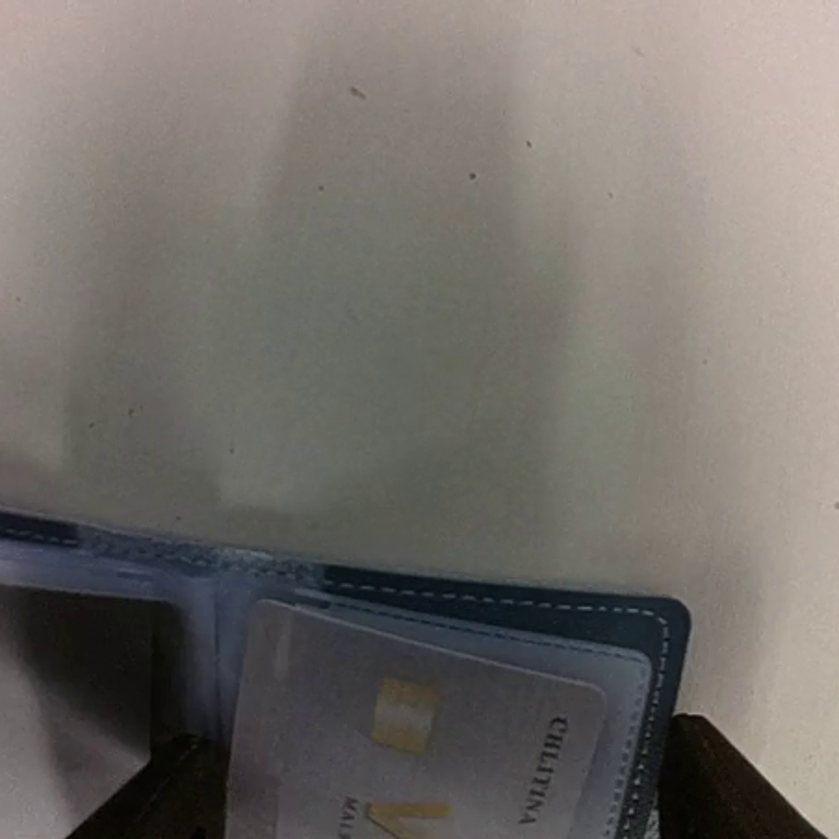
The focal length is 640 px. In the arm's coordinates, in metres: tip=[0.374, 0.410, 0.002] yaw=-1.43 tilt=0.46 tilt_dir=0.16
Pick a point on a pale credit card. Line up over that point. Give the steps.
Pale credit card: pixel (409, 761)
Spot straight below the gripper: (426, 772)
Offset right in the picture ≈ -0.002 m
Offset up in the picture ≈ 0.004 m
Picture right, in the arm's axes = (cos(yaw), sin(yaw)) = (cos(-1.43), sin(-1.43)) = (0.140, -0.990)
Picture up, in the arm's axes = (-sin(yaw), cos(yaw)) = (0.990, 0.140)
Move = offset right * picture right + offset up * picture up = -0.002 * (0.140, -0.990) + 0.004 * (0.990, 0.140) = (0.004, 0.003) m
New position = tip + move = (0.374, 0.410) + (0.004, 0.003) = (0.378, 0.413) m
Distance to move = sqrt(0.004^2 + 0.003^2) = 0.005 m
Lined up before the move (within 0.02 m)? 0.005 < 0.02, so yes
